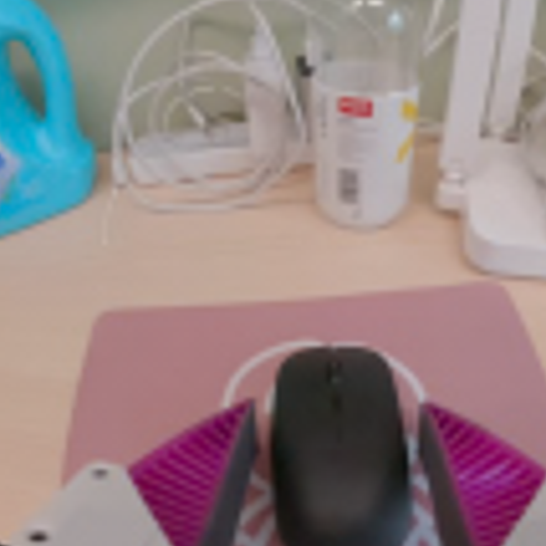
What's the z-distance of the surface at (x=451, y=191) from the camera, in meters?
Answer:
0.283 m
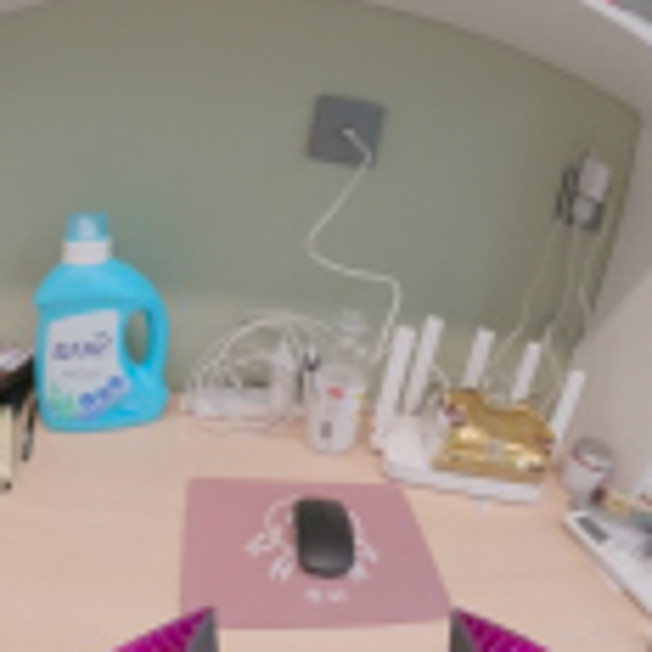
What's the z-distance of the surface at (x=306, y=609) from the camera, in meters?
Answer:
0.385 m
